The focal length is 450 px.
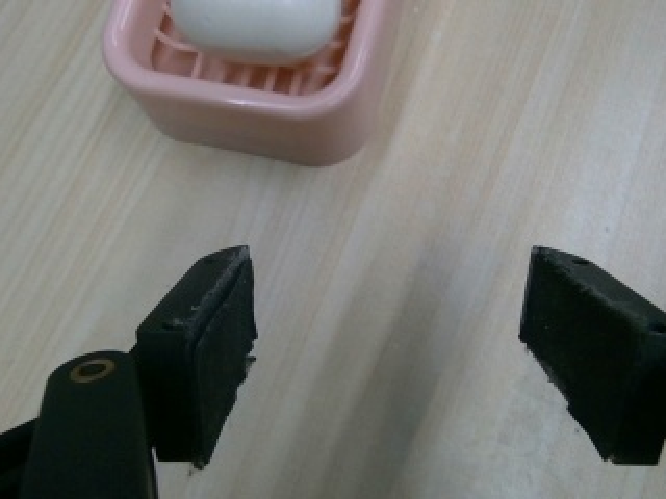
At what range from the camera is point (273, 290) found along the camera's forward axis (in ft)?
0.502

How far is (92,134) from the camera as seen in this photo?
0.171 meters

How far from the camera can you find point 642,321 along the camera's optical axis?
2.63 inches

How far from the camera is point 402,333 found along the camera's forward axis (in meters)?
0.146

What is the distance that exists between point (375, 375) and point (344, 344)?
0.046 ft

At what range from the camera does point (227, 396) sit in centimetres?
8.3

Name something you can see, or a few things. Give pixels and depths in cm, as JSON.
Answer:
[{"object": "soap", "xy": [254, 23], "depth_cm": 12.7}, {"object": "dish", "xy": [252, 109], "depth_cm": 13.3}]

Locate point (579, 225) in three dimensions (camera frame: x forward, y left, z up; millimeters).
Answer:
(147, -82, 8)

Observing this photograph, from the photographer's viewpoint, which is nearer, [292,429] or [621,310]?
[621,310]

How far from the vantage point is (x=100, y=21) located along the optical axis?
0.594 ft

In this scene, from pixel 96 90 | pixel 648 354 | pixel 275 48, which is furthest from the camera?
pixel 96 90

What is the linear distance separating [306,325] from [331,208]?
0.040 meters

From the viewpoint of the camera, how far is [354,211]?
0.510 feet

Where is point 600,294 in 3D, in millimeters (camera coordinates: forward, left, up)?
(75, -46, -8)

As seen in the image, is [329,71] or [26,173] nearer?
[329,71]

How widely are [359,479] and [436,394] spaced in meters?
0.035

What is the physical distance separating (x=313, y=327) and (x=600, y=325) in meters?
0.092

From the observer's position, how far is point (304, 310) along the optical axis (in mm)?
151
